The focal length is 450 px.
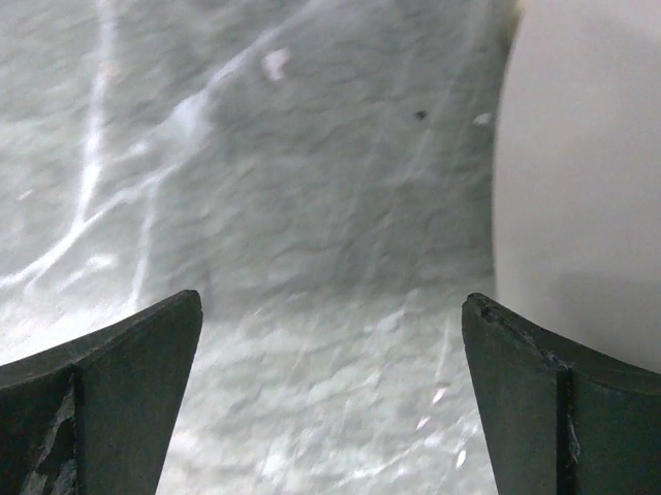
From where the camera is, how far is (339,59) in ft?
0.483

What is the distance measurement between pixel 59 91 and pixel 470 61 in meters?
0.133

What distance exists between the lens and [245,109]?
0.481 feet

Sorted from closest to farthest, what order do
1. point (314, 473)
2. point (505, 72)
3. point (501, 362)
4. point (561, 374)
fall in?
1. point (561, 374)
2. point (501, 362)
3. point (505, 72)
4. point (314, 473)

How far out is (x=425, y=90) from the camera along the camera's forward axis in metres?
0.155

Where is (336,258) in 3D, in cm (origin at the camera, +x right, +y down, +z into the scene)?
(0.2, 0.4, 16.7)

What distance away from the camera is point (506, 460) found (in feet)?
0.348

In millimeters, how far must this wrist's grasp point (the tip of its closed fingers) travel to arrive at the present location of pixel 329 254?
23

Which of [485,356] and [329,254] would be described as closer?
[485,356]

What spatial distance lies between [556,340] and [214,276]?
11.2cm

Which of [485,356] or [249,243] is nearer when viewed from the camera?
[485,356]

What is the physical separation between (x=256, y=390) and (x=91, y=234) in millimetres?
83

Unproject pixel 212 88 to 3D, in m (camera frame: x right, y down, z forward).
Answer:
(-0.037, -0.051, 0.143)

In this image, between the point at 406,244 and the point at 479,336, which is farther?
the point at 406,244

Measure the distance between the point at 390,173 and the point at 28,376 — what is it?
0.121 meters

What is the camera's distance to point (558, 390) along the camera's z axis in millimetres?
78

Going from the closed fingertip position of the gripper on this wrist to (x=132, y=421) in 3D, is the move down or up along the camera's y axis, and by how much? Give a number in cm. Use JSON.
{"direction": "down", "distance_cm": 2.2}

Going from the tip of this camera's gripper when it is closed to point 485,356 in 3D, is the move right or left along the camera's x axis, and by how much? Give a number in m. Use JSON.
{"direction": "right", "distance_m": 0.041}

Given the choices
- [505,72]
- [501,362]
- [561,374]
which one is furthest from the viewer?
[505,72]

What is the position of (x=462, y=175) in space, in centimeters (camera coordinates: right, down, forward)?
(5.0, -2.7, 16.7)

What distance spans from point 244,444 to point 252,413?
1.5cm

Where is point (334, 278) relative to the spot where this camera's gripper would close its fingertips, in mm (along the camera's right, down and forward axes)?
(1, -6, 20)

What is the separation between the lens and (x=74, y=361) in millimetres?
90

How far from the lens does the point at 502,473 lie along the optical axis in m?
0.109

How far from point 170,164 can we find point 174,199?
0.012 metres

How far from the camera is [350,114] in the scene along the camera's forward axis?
15.3 centimetres

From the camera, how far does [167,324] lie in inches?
4.95
